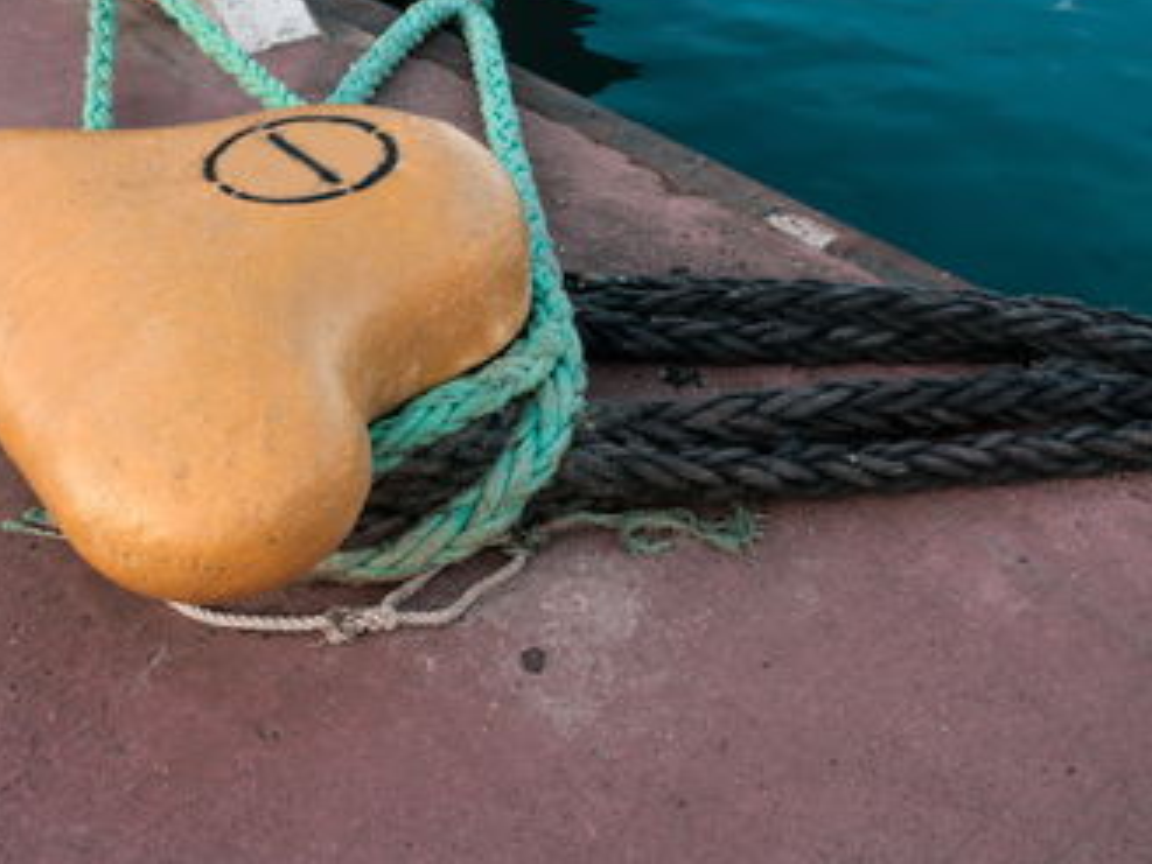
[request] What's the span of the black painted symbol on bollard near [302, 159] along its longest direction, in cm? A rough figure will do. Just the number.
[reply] 17
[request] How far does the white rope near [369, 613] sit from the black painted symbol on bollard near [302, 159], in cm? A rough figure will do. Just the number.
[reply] 38
